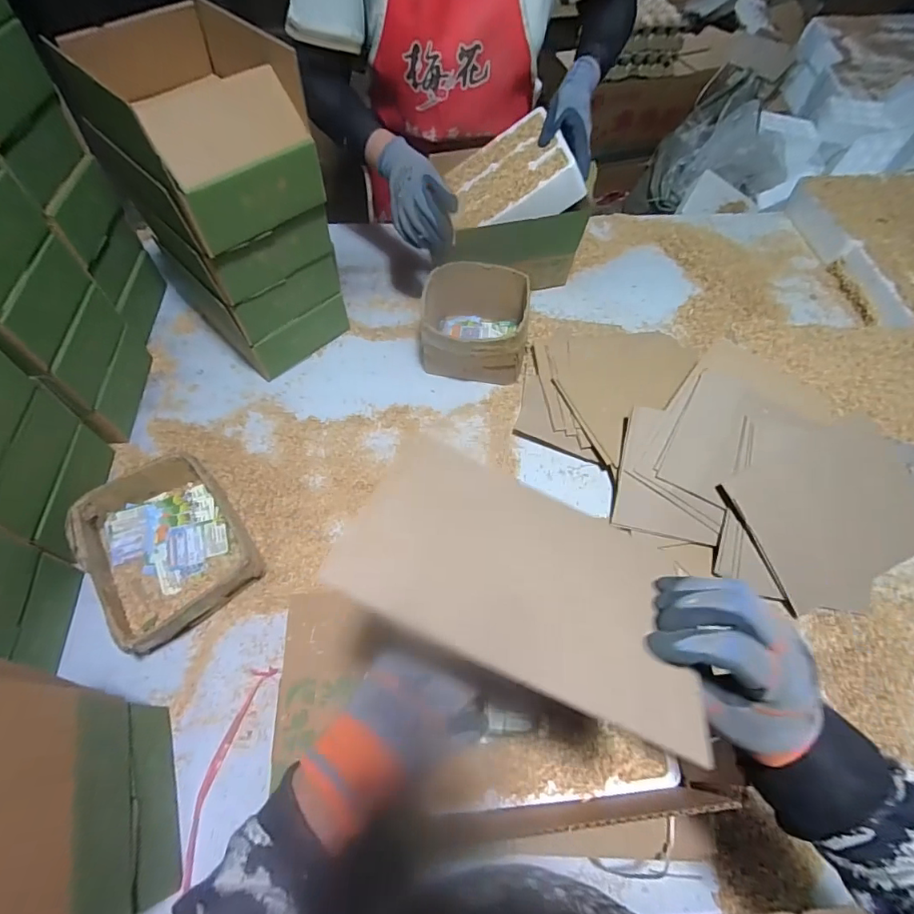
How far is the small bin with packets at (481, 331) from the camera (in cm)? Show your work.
Edge pixels: (471, 262), (471, 381)
Physical span ≈ 21.1 cm
Span in the image = 381 − 262 = 119 px
Focal length ≈ 490 px
Distance = focal length × physical span ÷ span in the image = 490 × 21.1 ÷ 119 = 86.9 cm
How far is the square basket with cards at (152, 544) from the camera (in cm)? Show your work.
Edge pixels: (93, 587), (234, 509)
Physical span ≈ 22.5 cm
Span in the image = √((234 − 93)² + (587 − 509)²) = 161 px
Distance = focal length × physical span ÷ span in the image = 490 × 22.5 ÷ 161 = 68.5 cm
